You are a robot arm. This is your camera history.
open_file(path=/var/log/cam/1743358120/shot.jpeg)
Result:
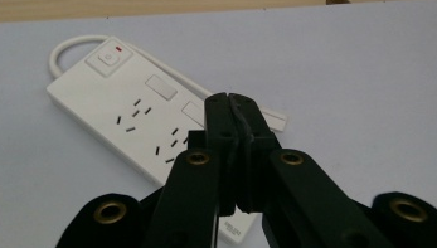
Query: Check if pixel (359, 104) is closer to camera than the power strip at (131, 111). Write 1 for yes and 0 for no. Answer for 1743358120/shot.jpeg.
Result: 0
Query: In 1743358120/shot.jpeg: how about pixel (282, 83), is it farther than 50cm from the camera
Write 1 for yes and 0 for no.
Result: 0
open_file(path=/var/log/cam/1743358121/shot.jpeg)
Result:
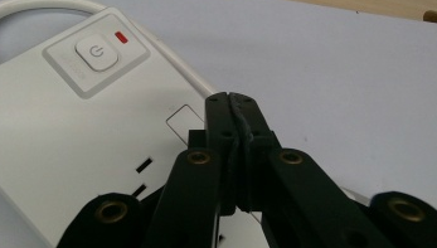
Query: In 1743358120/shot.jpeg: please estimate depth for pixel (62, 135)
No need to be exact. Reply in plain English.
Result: Seen from the camera, pixel (62, 135) lies at a depth of 25cm.
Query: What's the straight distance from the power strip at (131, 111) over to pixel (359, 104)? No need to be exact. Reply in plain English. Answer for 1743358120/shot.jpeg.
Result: Between the power strip at (131, 111) and pixel (359, 104), the distance is 26cm.
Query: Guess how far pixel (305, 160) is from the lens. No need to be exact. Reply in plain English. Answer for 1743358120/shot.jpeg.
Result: Looking through the camera, pixel (305, 160) is about 8cm away.
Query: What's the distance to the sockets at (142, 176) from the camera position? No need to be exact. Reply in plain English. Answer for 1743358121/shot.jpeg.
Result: From where the picture was taken, the sockets at (142, 176) is about 11cm away.
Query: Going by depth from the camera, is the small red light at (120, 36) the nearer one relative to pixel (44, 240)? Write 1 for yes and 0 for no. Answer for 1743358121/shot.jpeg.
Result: 0
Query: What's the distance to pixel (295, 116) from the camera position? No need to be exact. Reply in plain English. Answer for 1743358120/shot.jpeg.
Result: From where the picture was taken, pixel (295, 116) is about 30cm away.
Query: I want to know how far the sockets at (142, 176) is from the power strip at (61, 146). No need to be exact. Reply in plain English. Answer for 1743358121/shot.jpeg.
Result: A string stretched from the sockets at (142, 176) to the power strip at (61, 146) would measure 3cm.
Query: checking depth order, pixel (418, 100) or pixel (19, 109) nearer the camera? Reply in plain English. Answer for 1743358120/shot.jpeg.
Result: Pixel (418, 100) and pixel (19, 109) differ in depth, and the closer of them is pixel (19, 109).
